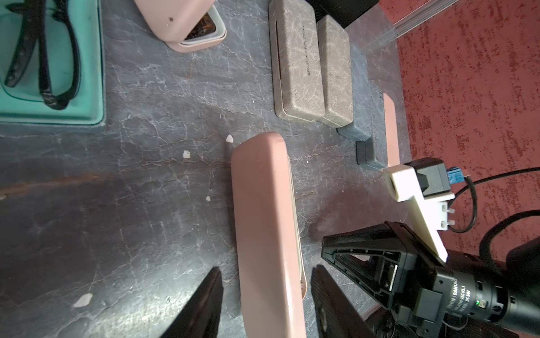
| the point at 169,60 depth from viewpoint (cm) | 18 |
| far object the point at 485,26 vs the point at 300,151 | point at 485,26 |
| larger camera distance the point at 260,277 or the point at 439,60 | point at 439,60 |
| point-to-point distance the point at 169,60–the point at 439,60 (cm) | 79 |
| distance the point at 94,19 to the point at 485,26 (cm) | 86 |
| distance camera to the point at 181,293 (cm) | 16 |
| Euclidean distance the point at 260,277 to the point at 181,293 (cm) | 7 |
